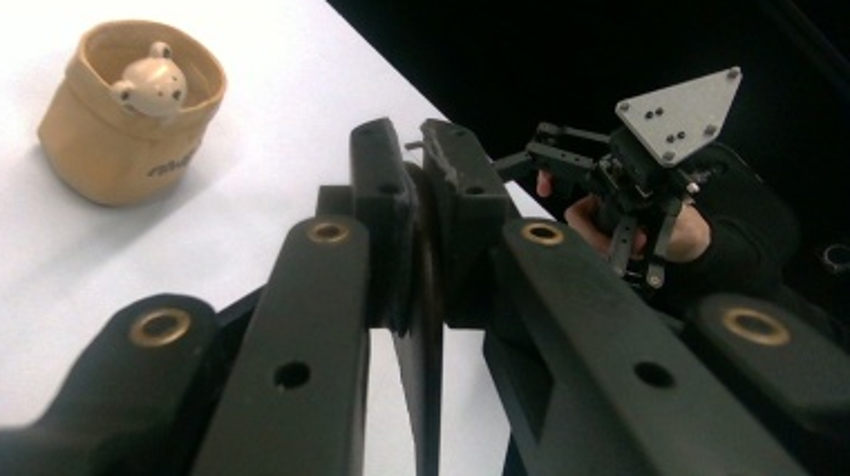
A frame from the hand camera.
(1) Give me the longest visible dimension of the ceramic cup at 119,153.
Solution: roughly 10.6 centimeters
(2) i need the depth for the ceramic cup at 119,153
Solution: roughly 24.9 centimeters
